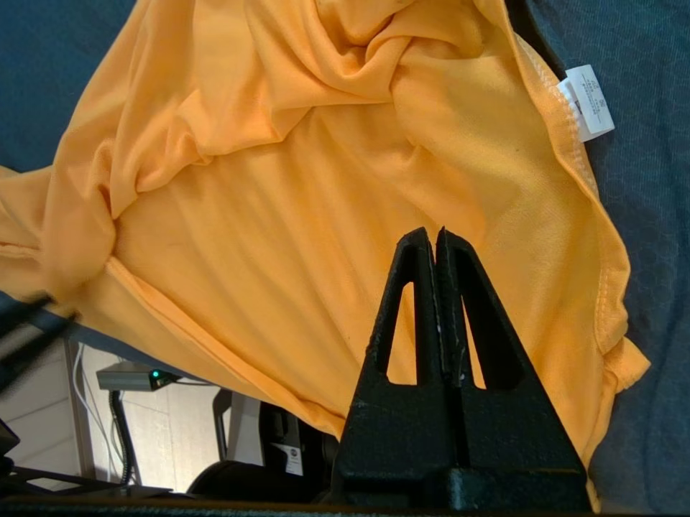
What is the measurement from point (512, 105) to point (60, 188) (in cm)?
30.9

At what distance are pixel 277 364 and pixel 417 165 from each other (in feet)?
0.538

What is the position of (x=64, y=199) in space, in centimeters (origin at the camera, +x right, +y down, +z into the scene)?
(-19.5, -4.1, 34.5)

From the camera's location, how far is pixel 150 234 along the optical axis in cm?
32.9

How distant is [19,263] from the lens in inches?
16.28

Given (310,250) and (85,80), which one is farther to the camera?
(85,80)

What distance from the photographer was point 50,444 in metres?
1.420

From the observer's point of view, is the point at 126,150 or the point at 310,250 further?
the point at 126,150

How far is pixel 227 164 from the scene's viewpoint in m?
0.278

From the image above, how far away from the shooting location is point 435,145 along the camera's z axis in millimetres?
201

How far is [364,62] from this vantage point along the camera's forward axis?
21.6 cm

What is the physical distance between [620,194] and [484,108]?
6.6cm

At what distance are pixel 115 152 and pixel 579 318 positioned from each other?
29.3 cm

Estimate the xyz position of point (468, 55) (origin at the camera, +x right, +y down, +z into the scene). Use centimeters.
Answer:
(5.4, -8.8, 19.6)

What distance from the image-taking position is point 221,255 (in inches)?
11.79

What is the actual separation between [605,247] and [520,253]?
0.113 ft

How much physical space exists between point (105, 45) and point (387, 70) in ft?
0.693

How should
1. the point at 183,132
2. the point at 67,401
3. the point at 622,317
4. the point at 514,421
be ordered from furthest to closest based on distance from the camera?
the point at 67,401 > the point at 183,132 > the point at 622,317 > the point at 514,421

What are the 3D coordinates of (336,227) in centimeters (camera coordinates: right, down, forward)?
(-0.4, -1.7, 24.8)

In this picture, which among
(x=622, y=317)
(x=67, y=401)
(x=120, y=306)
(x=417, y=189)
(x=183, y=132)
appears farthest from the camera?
(x=67, y=401)

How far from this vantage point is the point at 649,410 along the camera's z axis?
7.85 inches

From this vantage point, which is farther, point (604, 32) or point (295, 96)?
point (295, 96)

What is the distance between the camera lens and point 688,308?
0.586 ft
